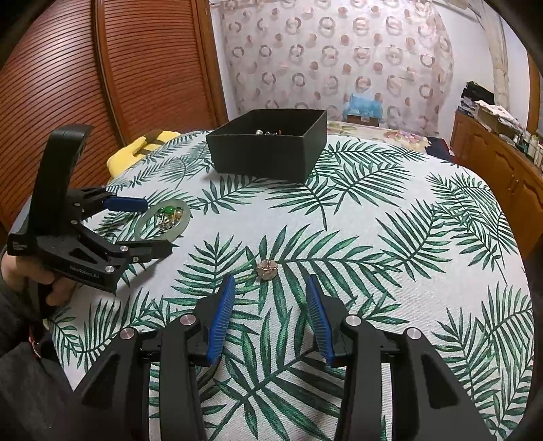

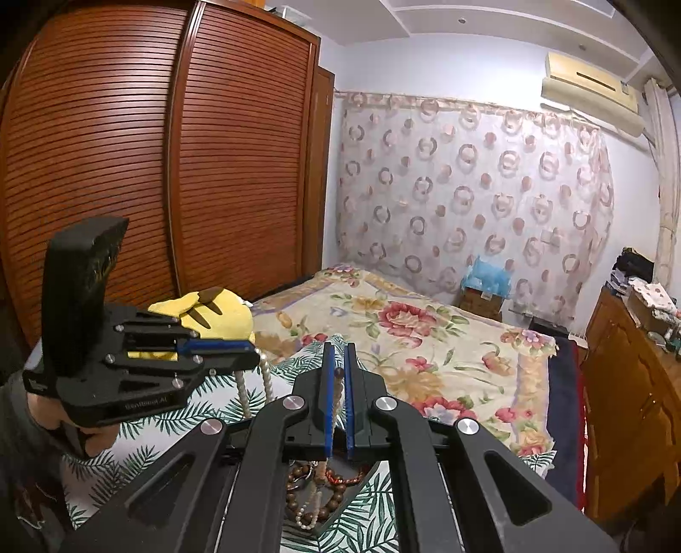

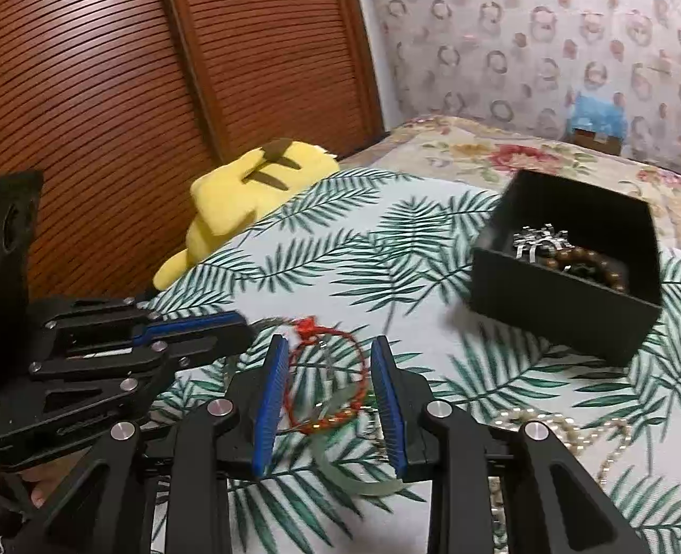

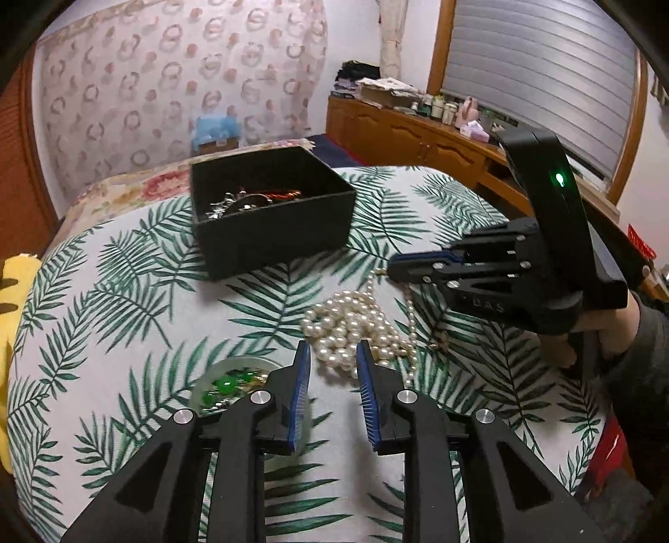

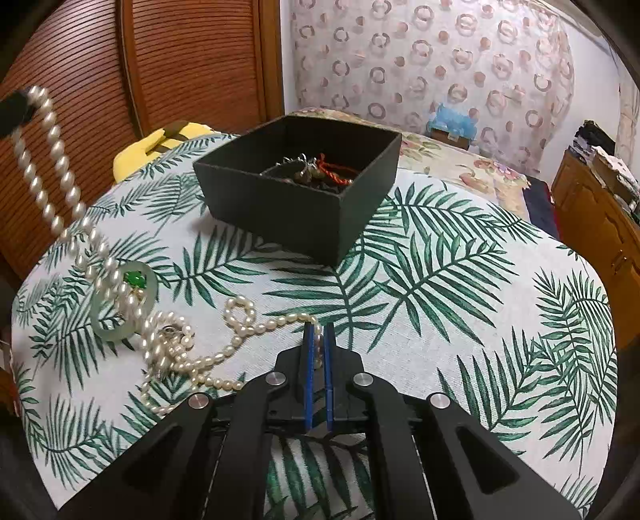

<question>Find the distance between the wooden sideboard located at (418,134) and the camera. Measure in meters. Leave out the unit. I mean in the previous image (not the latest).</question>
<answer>1.29</answer>
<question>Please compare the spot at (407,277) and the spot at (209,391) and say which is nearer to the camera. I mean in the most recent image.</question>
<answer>spot at (209,391)</answer>
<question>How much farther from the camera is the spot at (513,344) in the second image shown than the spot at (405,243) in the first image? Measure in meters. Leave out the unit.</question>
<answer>0.84</answer>
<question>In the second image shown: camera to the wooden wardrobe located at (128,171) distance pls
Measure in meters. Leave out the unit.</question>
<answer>0.59</answer>
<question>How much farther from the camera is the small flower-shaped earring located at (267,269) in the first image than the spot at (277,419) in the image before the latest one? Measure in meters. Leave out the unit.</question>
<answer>0.08</answer>
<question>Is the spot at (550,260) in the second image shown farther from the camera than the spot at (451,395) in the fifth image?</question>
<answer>yes</answer>
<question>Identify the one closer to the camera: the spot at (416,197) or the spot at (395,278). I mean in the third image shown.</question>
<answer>spot at (395,278)</answer>
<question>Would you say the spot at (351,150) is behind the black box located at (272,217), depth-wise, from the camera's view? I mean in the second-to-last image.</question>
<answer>yes</answer>
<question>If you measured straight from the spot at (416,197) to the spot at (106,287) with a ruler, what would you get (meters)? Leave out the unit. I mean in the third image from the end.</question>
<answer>0.78</answer>
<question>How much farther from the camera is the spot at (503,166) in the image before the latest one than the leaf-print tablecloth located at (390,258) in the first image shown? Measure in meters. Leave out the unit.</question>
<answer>0.85</answer>
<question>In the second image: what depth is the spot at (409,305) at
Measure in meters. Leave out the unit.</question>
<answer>1.30</answer>
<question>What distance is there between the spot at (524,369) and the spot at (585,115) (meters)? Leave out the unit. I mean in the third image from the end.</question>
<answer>1.95</answer>
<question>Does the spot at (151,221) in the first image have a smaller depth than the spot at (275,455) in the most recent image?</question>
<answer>no</answer>
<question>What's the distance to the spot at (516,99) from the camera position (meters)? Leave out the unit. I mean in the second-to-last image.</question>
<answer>0.98</answer>
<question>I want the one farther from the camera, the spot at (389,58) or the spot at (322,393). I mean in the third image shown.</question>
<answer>spot at (389,58)</answer>
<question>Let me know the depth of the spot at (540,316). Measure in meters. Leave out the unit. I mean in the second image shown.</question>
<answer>1.55</answer>
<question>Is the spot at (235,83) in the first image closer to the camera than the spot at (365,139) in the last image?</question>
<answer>no</answer>
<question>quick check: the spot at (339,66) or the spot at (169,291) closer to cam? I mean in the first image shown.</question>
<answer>spot at (169,291)</answer>
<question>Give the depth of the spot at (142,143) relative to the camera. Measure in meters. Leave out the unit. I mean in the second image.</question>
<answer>0.59</answer>
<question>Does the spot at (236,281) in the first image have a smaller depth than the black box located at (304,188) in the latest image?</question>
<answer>no</answer>
